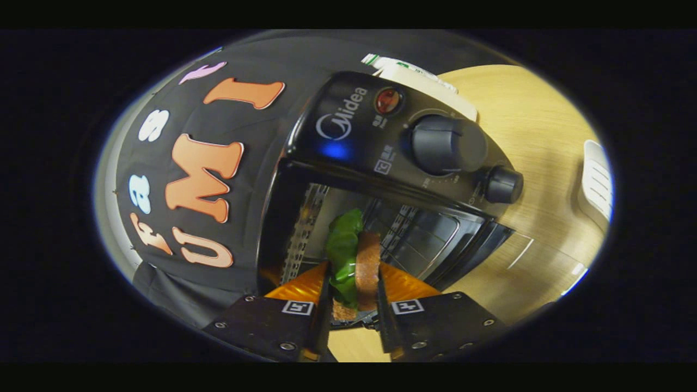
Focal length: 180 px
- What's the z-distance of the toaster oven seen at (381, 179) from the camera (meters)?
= 0.079
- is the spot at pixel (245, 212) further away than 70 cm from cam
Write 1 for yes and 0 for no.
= 0
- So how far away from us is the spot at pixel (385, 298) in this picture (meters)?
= 0.085
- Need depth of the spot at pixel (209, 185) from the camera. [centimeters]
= 43.0
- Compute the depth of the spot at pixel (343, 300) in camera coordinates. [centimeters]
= 10.9
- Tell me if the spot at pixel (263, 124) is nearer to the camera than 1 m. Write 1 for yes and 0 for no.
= 1
